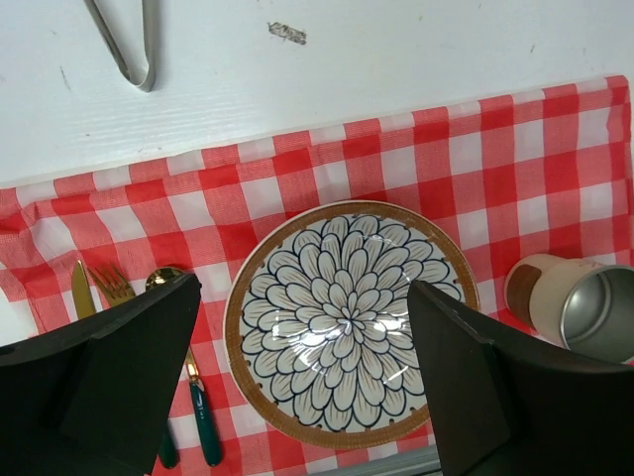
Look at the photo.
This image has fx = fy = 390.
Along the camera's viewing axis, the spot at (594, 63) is 0.329 m out.
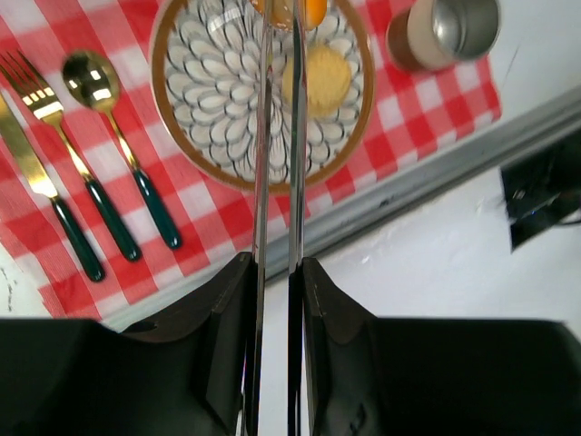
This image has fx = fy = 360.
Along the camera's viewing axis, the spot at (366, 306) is 0.431 m out.
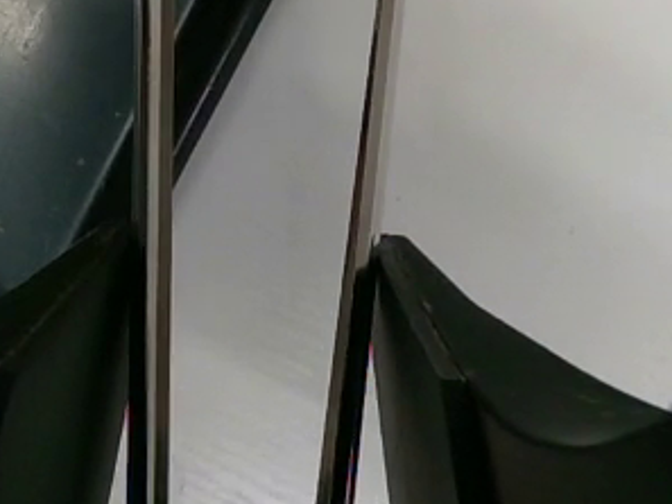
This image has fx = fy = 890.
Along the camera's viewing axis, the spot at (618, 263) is 0.303 m out.
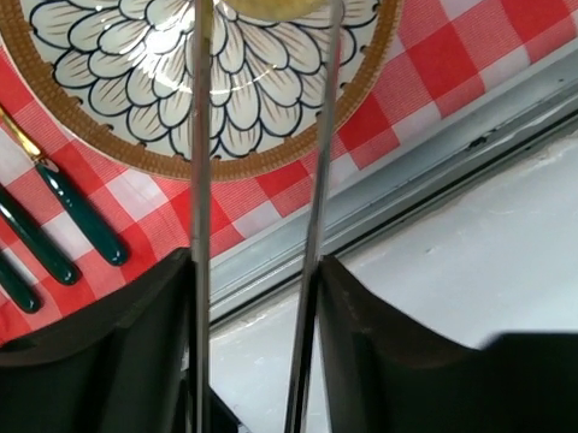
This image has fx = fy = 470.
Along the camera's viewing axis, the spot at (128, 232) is 0.307 m out.
